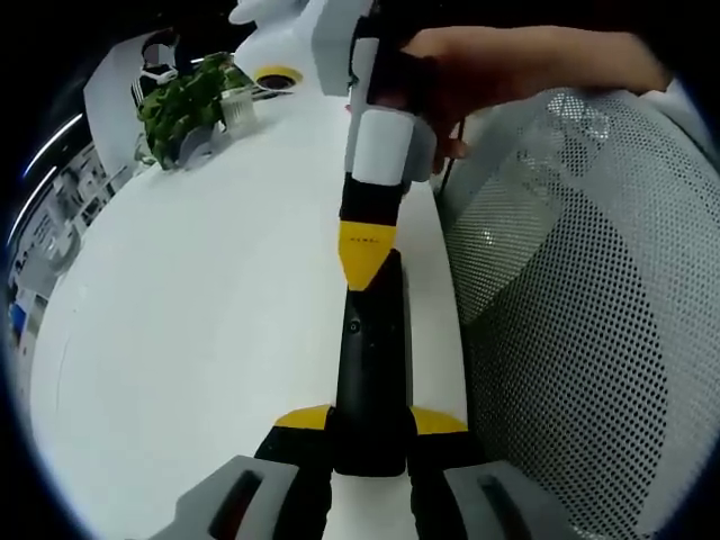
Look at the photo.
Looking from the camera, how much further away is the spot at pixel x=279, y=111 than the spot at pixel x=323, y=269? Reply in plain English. Close to 41.9 centimetres.
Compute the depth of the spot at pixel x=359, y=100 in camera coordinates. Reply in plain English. I'd estimate 7.0 centimetres.
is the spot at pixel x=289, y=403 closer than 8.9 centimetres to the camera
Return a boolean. False
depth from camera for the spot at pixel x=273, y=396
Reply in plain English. Depth: 12.9 centimetres.
